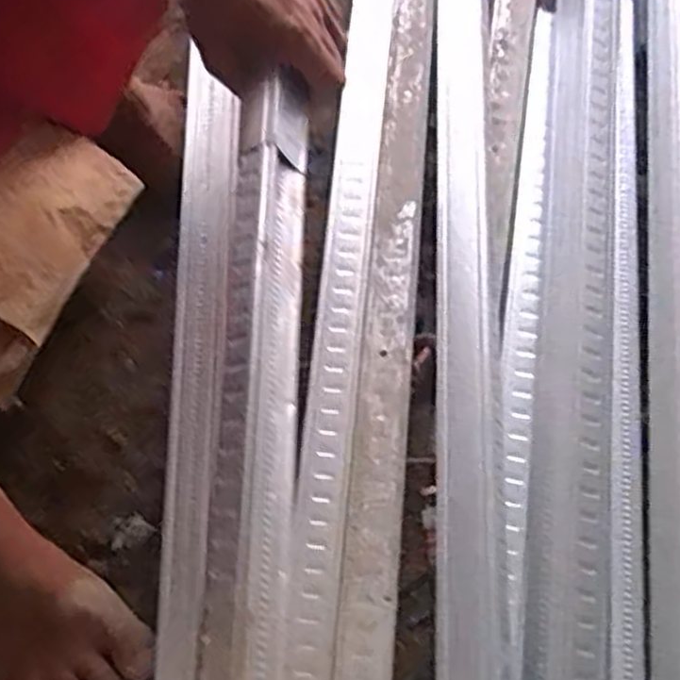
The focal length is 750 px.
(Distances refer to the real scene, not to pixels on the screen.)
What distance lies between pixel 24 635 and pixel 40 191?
291mm

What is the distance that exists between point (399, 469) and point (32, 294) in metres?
0.267

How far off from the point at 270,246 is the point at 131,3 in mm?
149

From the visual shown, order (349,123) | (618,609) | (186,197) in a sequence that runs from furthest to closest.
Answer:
(349,123) > (186,197) > (618,609)

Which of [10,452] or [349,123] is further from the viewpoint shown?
[349,123]

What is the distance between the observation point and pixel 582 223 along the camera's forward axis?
556 millimetres

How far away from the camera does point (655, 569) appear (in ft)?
1.448

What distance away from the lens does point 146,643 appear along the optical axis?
45.9 cm

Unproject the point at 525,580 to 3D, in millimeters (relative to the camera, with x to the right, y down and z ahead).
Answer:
(113, 149, 463)

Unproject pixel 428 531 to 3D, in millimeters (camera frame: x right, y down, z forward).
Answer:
(59, 131, 509)

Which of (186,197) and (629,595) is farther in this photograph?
(186,197)

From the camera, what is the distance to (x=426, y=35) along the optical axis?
0.650 meters

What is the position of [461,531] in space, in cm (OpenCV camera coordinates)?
(7.4, 11.8, 46.2)

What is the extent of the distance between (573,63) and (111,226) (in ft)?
1.267

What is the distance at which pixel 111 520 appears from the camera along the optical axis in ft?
1.656

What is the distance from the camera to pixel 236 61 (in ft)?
1.631

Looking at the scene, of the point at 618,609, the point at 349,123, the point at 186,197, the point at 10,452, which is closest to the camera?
the point at 618,609

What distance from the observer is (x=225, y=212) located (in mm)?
562

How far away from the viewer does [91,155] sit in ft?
1.808

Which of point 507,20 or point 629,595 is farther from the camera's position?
point 507,20

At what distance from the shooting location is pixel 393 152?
61.3cm

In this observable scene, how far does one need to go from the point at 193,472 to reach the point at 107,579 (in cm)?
9.3

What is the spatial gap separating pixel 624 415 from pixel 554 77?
0.983 feet
